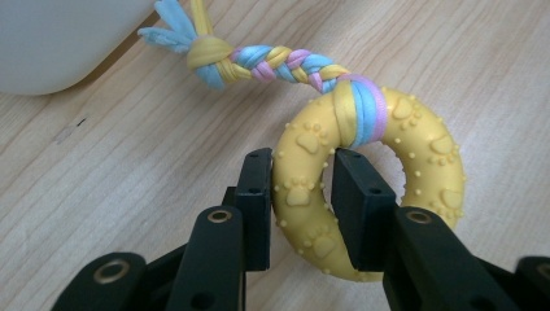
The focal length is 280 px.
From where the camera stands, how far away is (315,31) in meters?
0.15

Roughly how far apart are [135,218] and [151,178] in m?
0.02

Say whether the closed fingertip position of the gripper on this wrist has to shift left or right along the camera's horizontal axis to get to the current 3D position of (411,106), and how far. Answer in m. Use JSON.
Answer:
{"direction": "right", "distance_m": 0.034}

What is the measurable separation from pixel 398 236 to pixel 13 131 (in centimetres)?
17.0

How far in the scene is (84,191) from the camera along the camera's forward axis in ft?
0.42

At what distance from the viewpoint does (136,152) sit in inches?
5.23

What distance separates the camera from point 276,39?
0.480 feet

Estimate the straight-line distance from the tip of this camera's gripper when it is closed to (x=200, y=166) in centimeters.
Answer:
4.9

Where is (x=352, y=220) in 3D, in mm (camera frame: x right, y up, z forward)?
(22, -19, 81)

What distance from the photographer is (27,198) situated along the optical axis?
127mm

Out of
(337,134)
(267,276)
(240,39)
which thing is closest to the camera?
(337,134)

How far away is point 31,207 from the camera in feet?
0.41

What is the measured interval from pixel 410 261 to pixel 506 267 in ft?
0.34

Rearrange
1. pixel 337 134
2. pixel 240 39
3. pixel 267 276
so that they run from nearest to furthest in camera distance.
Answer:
pixel 337 134, pixel 267 276, pixel 240 39

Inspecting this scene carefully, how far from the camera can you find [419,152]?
0.298ft

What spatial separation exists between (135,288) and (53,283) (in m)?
0.10

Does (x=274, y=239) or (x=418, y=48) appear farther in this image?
(x=418, y=48)

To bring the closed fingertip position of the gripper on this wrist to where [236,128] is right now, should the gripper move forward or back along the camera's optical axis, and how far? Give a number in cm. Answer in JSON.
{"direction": "forward", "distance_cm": 2.3}

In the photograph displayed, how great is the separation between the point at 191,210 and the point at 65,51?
0.09m

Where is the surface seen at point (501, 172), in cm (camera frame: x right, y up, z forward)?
(11.0, -0.8, 13.6)

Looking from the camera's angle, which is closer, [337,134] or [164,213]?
[337,134]

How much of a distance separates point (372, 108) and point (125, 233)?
0.381 ft

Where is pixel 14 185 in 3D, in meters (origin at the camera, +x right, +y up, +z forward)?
(-0.119, -0.014, 0.128)

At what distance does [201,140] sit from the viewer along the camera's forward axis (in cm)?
13.5

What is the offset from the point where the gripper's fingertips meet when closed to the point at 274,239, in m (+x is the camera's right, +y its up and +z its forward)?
(-0.010, -0.030, 0.013)

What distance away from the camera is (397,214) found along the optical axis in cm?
7.0

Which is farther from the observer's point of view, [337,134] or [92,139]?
[92,139]
